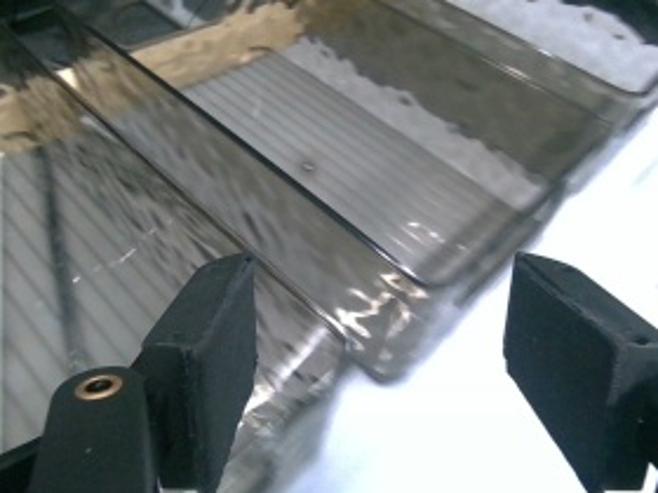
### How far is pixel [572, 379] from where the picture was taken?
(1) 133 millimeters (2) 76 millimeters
2

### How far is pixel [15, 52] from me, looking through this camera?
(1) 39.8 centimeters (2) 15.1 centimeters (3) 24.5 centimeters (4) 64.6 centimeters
3

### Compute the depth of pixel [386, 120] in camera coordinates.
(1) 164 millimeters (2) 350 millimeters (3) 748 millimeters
2

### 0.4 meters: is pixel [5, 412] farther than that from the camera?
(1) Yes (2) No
2

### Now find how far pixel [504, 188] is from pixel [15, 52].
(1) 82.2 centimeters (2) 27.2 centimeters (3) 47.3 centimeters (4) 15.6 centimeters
2

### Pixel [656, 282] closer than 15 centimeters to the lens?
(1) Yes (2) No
2

